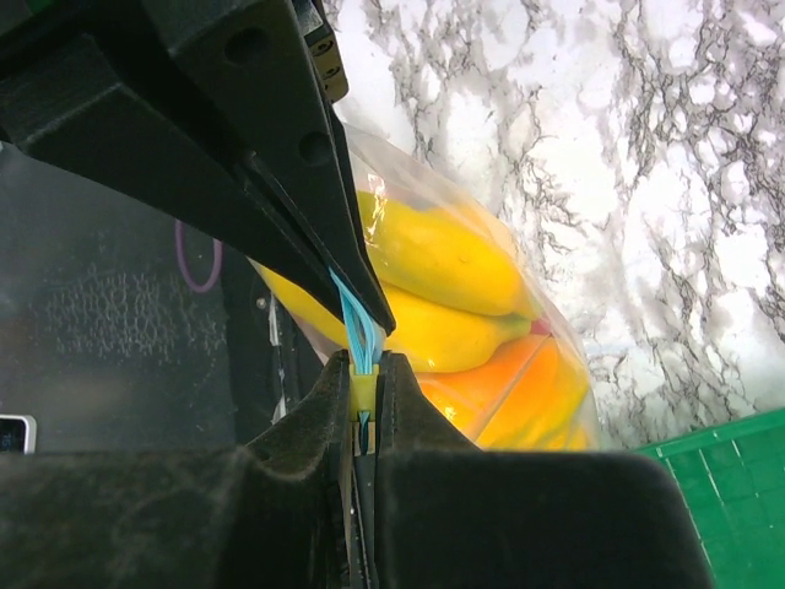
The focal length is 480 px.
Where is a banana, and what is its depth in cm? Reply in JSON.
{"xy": [423, 252], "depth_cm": 18.9}
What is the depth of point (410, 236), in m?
0.19
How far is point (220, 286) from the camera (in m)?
0.55
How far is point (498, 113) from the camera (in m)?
0.49
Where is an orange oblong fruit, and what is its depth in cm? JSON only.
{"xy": [510, 404], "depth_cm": 22.5}
